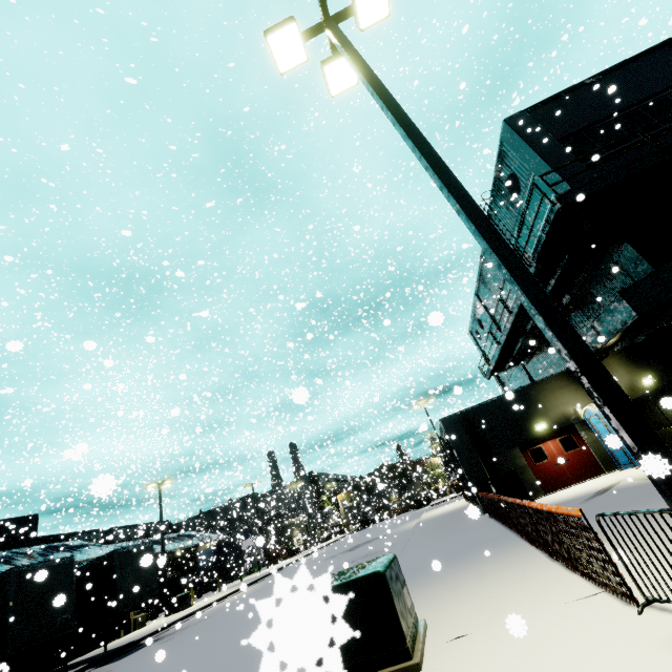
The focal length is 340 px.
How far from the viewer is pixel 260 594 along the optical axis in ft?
66.5

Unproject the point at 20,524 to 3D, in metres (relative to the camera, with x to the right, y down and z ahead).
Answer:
(-25.85, 15.44, 27.53)

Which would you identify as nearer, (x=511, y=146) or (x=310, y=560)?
(x=511, y=146)

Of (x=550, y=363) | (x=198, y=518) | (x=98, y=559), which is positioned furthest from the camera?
(x=198, y=518)

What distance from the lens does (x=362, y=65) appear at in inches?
217

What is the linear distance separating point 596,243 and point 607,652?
14159mm

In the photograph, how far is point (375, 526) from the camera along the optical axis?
175 ft

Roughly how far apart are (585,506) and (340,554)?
2162 centimetres

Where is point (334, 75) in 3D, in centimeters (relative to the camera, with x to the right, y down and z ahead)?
(-3, -560, 721)

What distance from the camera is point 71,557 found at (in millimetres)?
15352

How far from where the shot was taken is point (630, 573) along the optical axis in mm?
3691

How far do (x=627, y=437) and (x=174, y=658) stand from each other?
15480 millimetres

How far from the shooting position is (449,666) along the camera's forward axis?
3908mm

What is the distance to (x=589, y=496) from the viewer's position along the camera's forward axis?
12078mm

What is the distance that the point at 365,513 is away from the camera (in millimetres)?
63312

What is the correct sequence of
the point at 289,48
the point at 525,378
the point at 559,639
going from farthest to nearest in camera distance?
the point at 525,378 → the point at 289,48 → the point at 559,639

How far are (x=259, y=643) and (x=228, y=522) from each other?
60875 millimetres

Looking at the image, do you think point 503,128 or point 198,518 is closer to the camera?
point 503,128

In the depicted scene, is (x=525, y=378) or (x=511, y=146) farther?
(x=525, y=378)

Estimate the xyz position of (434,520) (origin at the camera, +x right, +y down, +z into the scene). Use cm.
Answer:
(678, 1273, 2320)

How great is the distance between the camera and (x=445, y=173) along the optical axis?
163 inches

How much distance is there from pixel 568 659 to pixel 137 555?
2208cm

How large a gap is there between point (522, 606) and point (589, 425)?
15.0 meters
